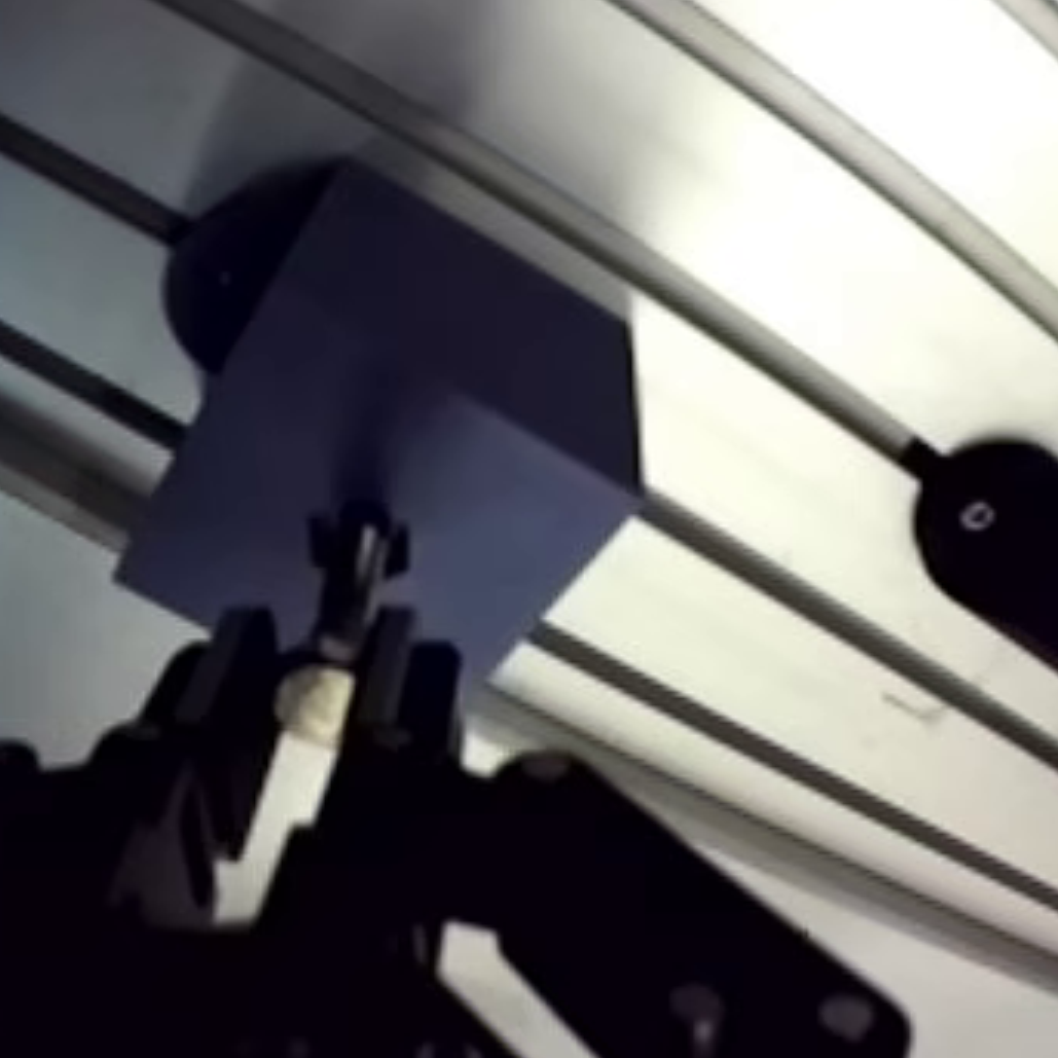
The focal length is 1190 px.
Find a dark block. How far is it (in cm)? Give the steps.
Position in the image: (421, 390)
Edges: (214, 379), (639, 472)
Size in pixels = sqrt((639 - 214)^2 + (472 - 379)^2) = 435 px
Actual size: about 7.6 cm
Distance = focal length * actual size / size in pixels = 1190 * 7.6 / 435 = 20.8 cm
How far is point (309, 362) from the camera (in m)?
0.193
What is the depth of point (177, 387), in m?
0.276
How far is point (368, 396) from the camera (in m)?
0.196
